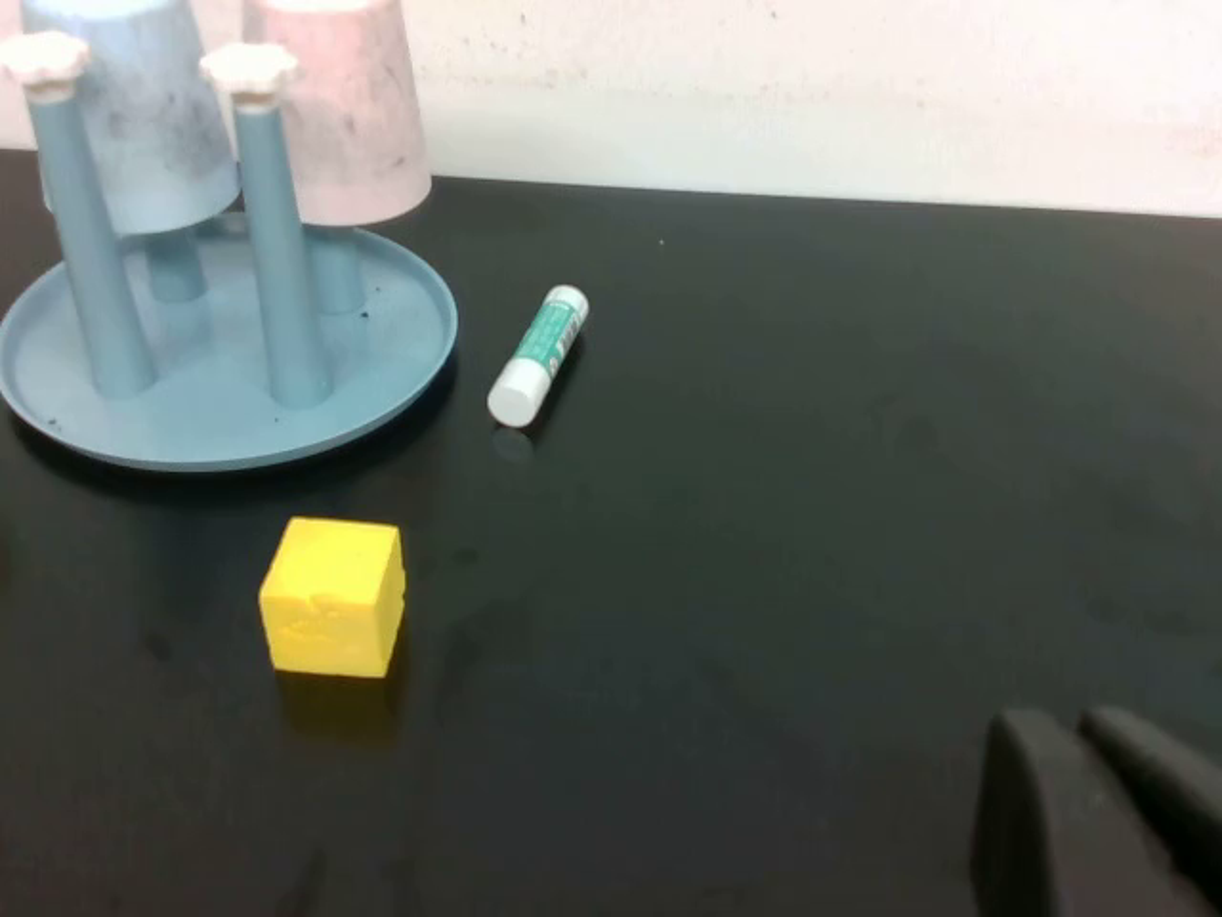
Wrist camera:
Prompt: narrower than 20 mm, the yellow cube?
Response: no

Prompt: Tell me the distance from the camera to the yellow cube. Report lengths in mm. Digits only.
Response: 330

